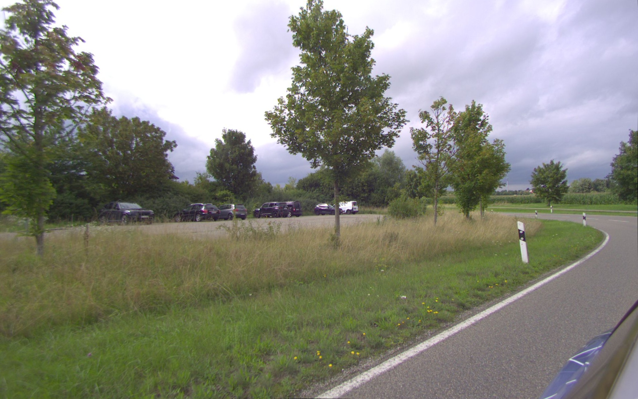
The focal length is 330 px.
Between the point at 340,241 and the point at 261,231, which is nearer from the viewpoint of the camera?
the point at 340,241

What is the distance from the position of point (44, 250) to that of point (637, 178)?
193ft

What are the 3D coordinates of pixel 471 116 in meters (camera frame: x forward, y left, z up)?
(20.56, -9.77, 4.77)

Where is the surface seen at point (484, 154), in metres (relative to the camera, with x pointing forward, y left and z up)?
(19.50, -10.04, 2.34)

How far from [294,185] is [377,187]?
14515mm

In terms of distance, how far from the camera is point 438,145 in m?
16.7

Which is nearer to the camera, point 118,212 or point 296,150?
point 296,150

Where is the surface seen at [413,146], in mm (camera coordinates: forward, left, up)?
(16740, -5001, 2405)

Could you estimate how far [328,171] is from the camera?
9.92m

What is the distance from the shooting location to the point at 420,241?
10.4 m

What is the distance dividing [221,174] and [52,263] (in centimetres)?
3744

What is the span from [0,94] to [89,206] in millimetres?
22945

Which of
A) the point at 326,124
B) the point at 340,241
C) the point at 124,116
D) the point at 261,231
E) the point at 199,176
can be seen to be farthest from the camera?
the point at 199,176

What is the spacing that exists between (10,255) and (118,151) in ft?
92.4

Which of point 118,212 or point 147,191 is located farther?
point 147,191

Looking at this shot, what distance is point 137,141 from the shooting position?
31953 mm

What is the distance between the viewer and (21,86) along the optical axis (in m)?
5.94

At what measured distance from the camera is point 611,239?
13.4m

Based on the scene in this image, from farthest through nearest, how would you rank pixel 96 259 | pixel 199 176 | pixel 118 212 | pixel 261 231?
pixel 199 176 → pixel 118 212 → pixel 261 231 → pixel 96 259

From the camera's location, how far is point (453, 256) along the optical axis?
9.68m

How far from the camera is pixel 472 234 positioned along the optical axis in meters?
13.8

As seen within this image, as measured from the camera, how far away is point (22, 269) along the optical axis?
19.8 ft

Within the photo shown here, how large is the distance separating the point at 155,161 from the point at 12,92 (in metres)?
27.7
